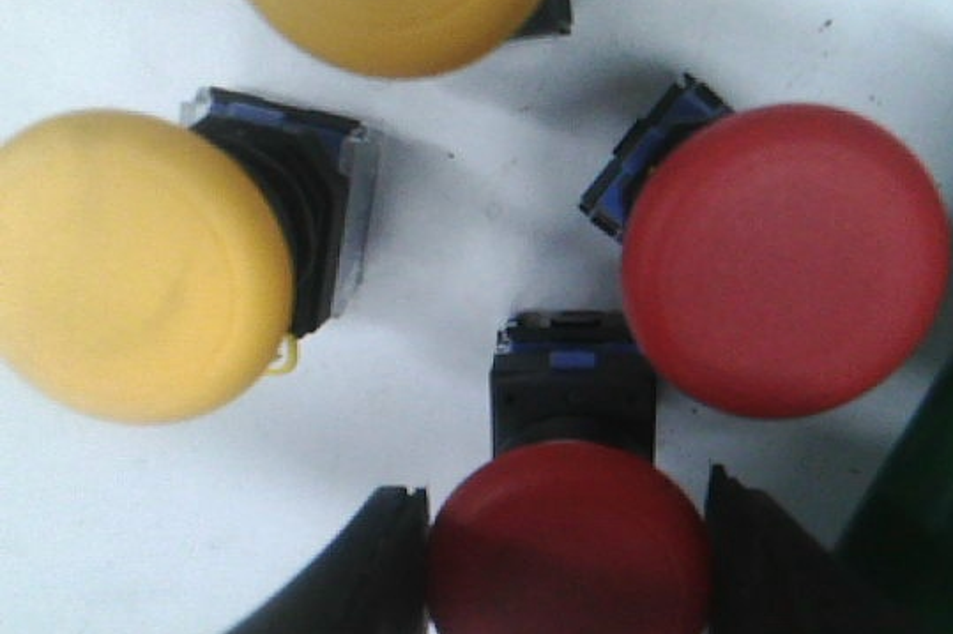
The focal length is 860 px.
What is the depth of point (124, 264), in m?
0.101
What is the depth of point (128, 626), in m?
0.202
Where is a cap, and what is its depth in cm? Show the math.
Location: (787, 237)
Endpoints: (623, 260), (948, 260)
Apparent size = 948 - 623 = 325 px
Physical size ≈ 3.8 cm
Depth = focal length × physical size / apparent size = 860 × 3.8 / 325 = 10.1 cm
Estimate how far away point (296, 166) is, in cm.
13.8
